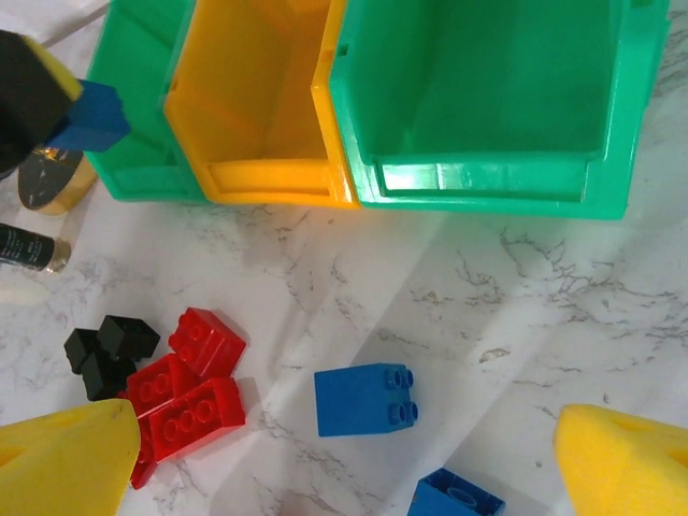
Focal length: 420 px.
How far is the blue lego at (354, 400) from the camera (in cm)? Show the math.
Physical size ≈ 4.9 cm
Edge pixels: (316, 404), (411, 396)
Size in the image = √((411 − 316)² + (404 − 396)²) = 95 px
Depth = focal length × physical size ÷ size in the image = 420 × 4.9 ÷ 95 = 21.7 cm
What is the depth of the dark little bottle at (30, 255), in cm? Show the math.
Physical size ≈ 3.5 cm
Edge pixels: (28, 268), (36, 233)
Size in the image = √((36 − 28)² + (268 − 233)²) = 36 px
Depth = focal length × physical size ÷ size in the image = 420 × 3.5 ÷ 36 = 40.8 cm
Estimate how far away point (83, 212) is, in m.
0.440
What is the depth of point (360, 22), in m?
0.191
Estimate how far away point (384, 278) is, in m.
0.245
